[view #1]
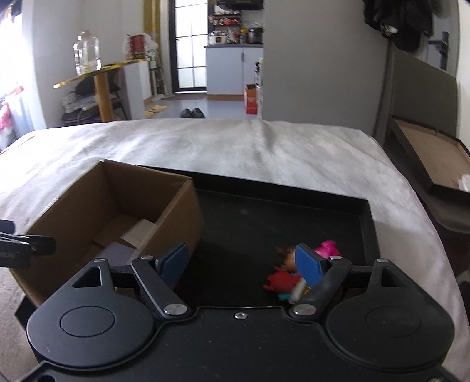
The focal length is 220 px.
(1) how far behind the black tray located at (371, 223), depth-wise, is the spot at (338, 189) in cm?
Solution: Close to 12.1 centimetres.
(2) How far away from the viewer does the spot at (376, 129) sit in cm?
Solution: It's about 142.2 centimetres away.
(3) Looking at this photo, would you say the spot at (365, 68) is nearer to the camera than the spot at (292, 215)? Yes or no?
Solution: No.
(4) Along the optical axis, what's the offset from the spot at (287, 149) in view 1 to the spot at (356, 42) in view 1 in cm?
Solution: The spot at (356, 42) in view 1 is 55.8 centimetres farther back.
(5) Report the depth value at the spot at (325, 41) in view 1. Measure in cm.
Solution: 112.6 centimetres or so.
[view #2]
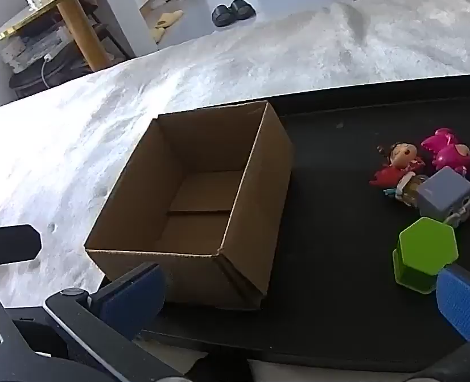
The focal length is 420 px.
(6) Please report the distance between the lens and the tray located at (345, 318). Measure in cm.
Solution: I'd say 34.5 centimetres.
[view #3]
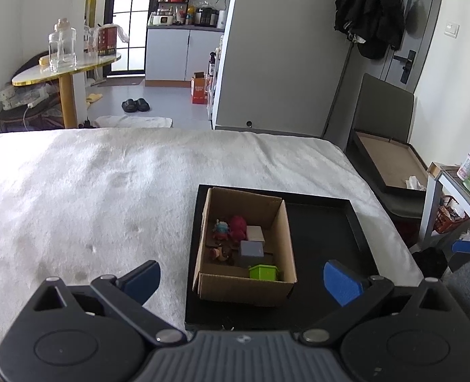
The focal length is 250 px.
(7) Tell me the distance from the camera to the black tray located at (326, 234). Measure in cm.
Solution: Depth: 57.6 centimetres.
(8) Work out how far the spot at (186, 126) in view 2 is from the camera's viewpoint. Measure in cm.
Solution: About 50.6 centimetres from the camera.
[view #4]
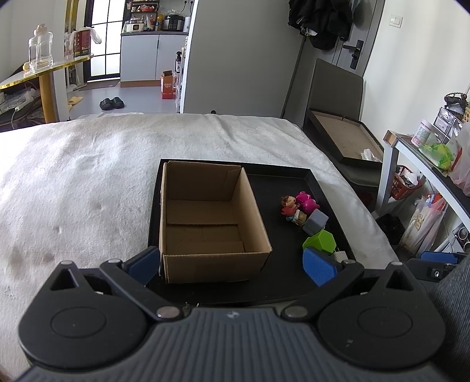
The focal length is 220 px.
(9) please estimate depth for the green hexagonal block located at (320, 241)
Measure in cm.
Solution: Estimated at 38.1 centimetres.
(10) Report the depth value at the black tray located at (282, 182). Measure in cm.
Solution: Around 57.3 centimetres.
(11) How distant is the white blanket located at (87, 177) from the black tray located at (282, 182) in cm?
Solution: They're about 50.7 centimetres apart.
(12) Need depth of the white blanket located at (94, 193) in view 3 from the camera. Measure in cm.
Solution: Around 56.8 centimetres.
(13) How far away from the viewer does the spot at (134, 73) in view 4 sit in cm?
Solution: The camera is 227.4 centimetres from the spot at (134, 73) in view 4.
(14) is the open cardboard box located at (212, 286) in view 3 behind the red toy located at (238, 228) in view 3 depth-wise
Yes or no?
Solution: No.
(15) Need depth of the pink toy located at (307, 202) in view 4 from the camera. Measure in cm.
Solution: Its depth is about 49.6 centimetres.
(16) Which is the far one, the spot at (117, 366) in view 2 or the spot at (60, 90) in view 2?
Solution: Probably the spot at (60, 90) in view 2.
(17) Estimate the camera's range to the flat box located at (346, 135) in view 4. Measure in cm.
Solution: I'd estimate 91.8 centimetres.
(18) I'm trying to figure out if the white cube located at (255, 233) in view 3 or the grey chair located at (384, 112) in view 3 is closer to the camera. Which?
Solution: Pretty sure it's the white cube.
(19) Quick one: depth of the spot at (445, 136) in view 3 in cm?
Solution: The spot at (445, 136) in view 3 sits about 83.1 centimetres away.
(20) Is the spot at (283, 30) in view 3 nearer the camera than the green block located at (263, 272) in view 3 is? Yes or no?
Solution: No.
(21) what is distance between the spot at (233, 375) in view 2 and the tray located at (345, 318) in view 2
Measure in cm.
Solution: Best guess: 11.0 centimetres.
